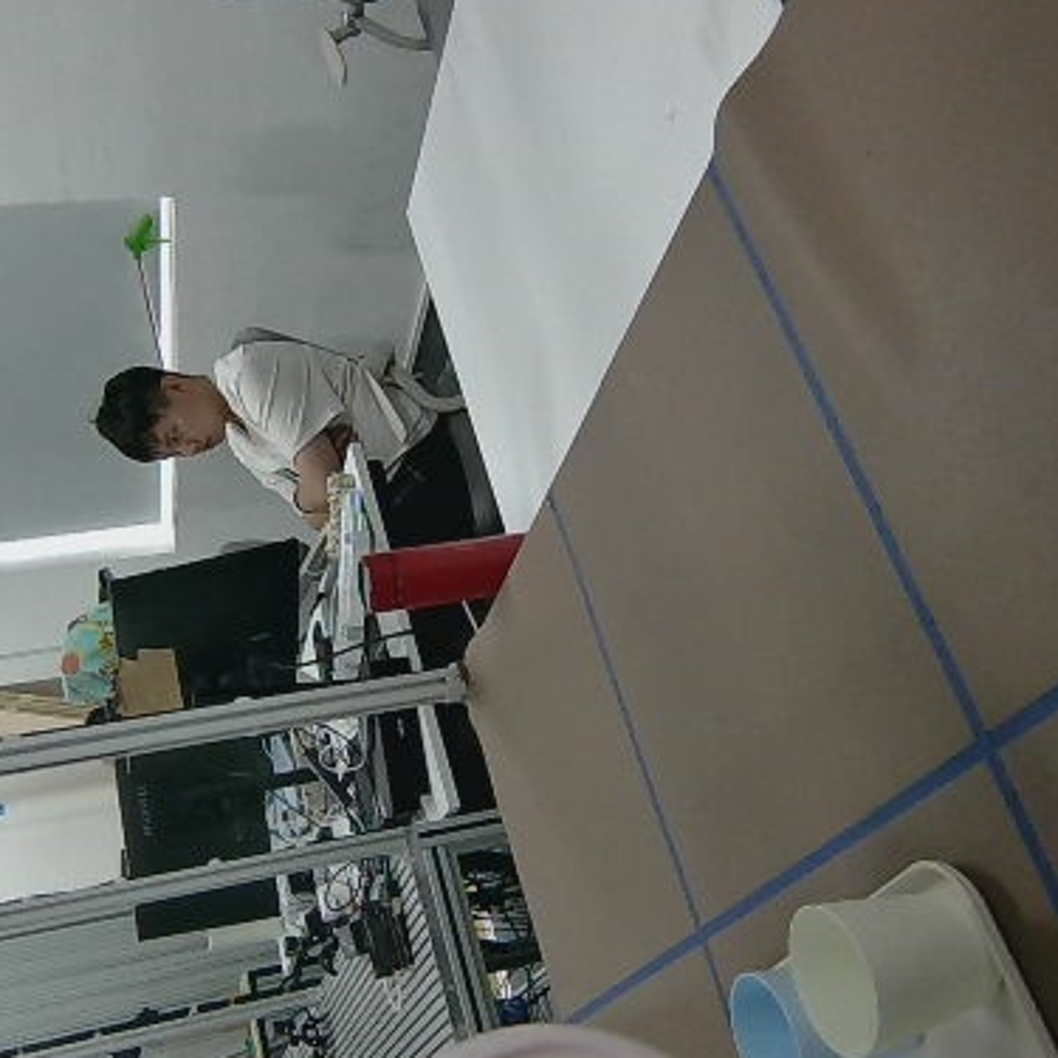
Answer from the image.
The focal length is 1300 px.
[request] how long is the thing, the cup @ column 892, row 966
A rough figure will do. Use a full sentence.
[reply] The longest measurement of the cup @ column 892, row 966 is around 10 cm.
